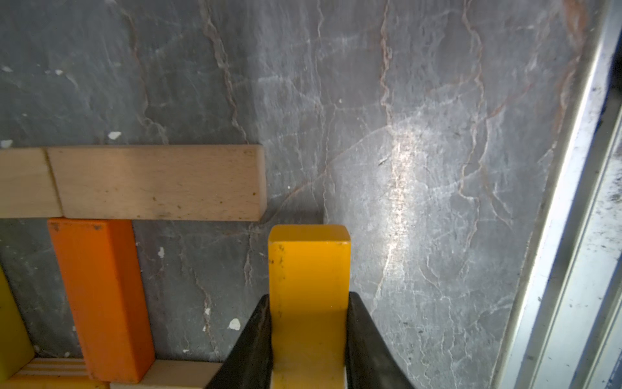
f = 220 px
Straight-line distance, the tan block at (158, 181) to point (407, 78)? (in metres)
0.113

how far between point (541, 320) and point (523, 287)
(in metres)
0.023

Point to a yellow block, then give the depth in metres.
(309, 259), 0.074 m

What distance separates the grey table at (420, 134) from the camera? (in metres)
0.096

